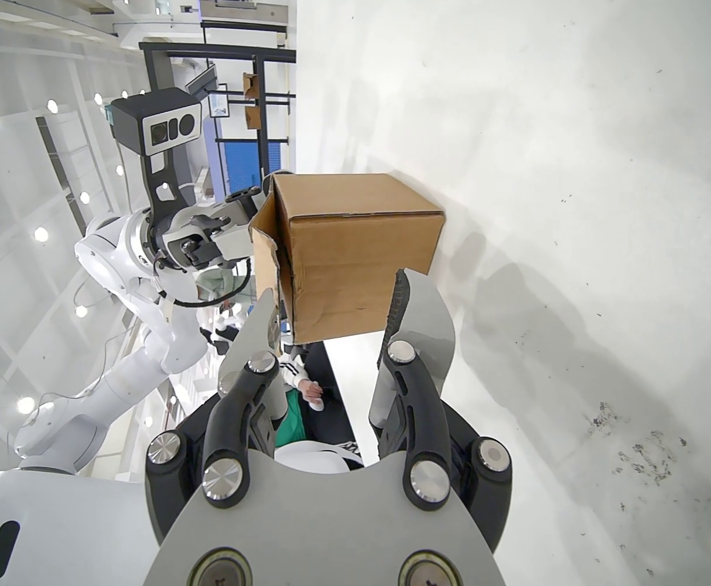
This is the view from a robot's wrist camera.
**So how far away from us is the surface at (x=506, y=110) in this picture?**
0.103 m

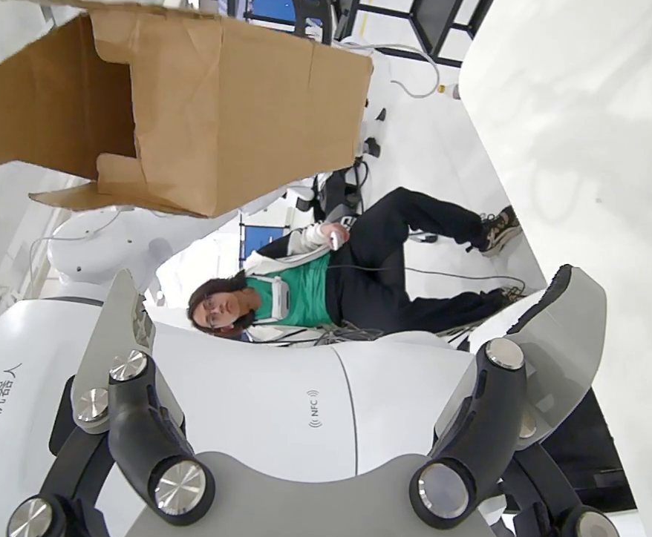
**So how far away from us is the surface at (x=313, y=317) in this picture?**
1.364 m

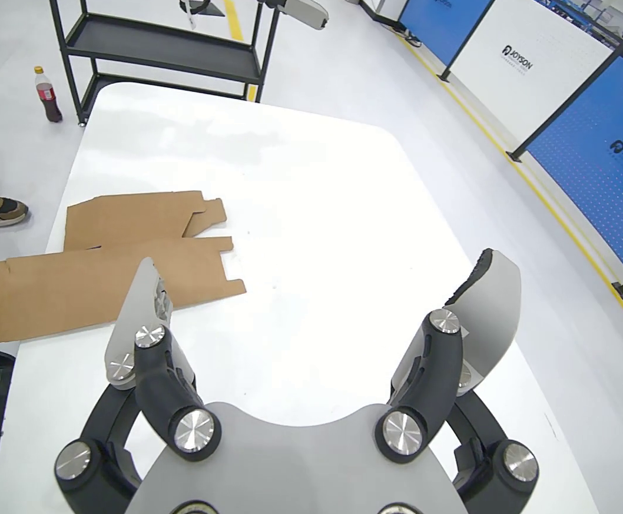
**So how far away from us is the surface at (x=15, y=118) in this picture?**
1.107 m

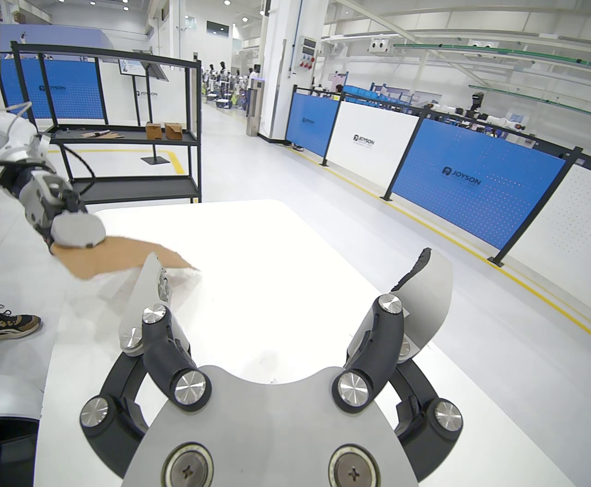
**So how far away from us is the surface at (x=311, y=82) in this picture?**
4.134 m

